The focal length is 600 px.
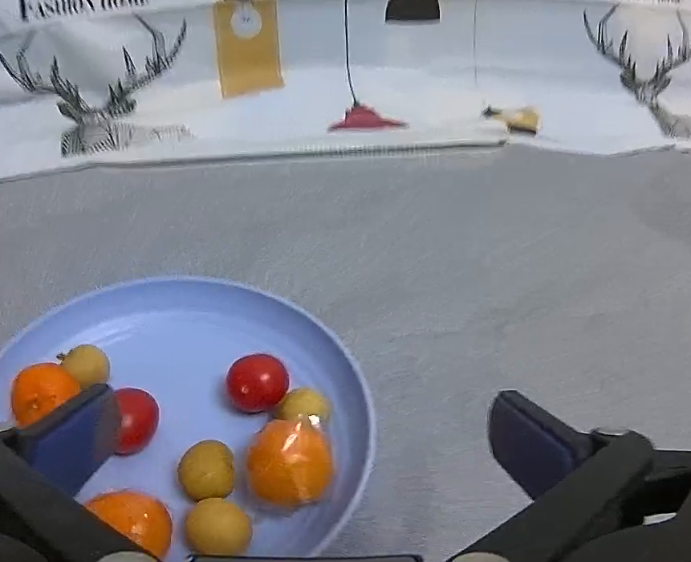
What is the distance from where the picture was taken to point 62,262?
36.7 centimetres

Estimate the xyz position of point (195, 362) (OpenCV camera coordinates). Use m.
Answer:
(-0.080, 0.044, 0.311)

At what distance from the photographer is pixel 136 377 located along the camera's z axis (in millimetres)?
300

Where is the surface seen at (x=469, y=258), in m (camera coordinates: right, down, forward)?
(0.082, -0.014, 0.393)

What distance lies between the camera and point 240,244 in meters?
0.393

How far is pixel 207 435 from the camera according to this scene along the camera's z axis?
0.278 meters

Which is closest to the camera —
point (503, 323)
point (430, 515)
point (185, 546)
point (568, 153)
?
point (185, 546)

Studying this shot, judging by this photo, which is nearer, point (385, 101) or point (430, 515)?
point (430, 515)

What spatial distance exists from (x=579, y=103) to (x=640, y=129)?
73 mm

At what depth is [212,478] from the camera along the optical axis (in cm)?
24.0

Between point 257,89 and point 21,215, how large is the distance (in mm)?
259

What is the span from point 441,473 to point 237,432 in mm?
99

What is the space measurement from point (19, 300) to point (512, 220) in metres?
0.345

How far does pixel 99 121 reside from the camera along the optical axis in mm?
509

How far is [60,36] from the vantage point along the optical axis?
48.1 cm

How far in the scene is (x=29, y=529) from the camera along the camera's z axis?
0.062 meters

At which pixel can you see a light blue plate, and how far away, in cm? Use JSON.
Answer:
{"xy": [184, 309], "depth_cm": 33.0}

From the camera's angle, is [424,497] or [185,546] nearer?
[185,546]
